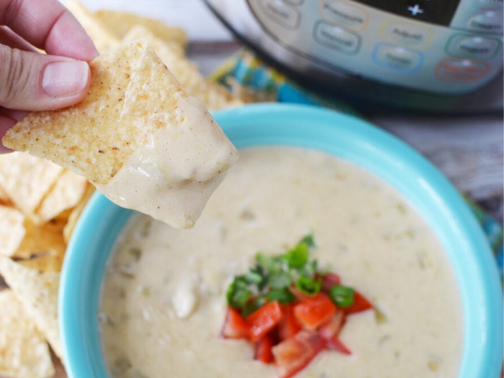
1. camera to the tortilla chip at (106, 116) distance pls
Around 30.4 centimetres.
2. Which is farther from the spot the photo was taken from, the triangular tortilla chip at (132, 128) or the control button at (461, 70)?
The more distant is the control button.
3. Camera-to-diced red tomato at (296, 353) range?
Roughly 34.9 centimetres.
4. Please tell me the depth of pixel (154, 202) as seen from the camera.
Around 29.8 centimetres.
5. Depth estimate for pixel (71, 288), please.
Pixel (71, 288) sits about 35.8 centimetres away.
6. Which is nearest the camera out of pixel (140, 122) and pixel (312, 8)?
Closer: pixel (140, 122)
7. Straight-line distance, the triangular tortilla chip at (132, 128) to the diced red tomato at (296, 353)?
I'd say 11.6 centimetres.
